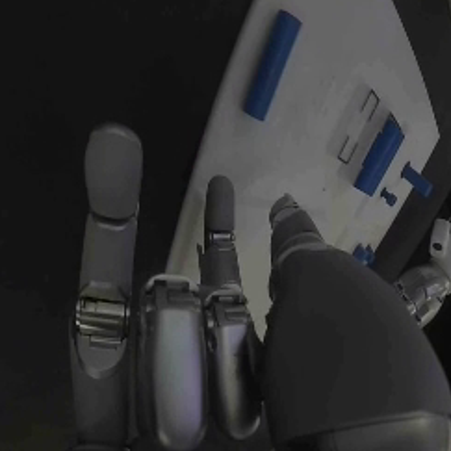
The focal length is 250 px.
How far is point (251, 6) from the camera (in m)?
0.108
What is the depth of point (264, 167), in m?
0.178
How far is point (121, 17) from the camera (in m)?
0.081
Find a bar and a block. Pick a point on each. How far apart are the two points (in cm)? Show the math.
Bar: at (275, 65), depth ≈ 11.9 cm
Block: at (383, 151), depth ≈ 20.7 cm
Difference in the image plane ≈ 10.7 cm
Depth difference = 20.7 - 11.9 = 8.8 cm
Total distance = sqrt(difference in the image plane^2 + depth difference^2) = sqrt(10.7^2 + 8.8^2) = 13.9 cm
